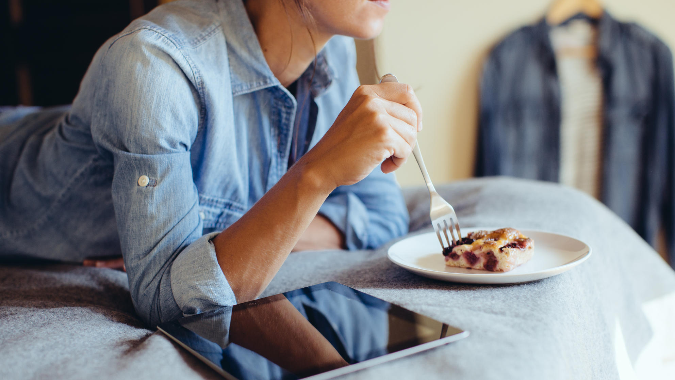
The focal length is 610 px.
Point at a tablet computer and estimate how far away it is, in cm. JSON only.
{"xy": [306, 333], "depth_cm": 52.4}
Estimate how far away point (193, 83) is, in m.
0.71
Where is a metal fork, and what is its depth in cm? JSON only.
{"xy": [438, 203], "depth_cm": 71.6}
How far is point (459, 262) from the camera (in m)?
0.67
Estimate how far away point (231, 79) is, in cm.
78.1
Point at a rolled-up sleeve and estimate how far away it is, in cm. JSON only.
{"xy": [157, 176], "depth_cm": 65.2}
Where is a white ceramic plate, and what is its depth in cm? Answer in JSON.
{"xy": [531, 270], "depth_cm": 63.2}
